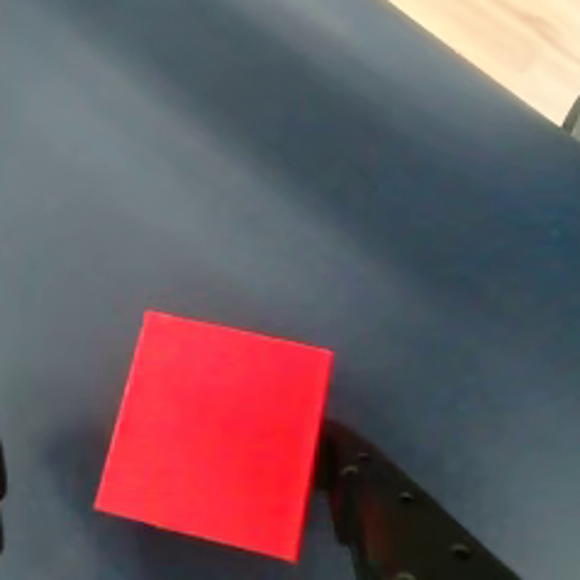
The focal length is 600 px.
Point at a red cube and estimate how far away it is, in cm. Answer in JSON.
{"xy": [215, 435], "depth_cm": 11.7}
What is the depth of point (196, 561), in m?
0.139
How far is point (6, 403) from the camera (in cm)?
14.9
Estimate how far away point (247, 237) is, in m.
0.157
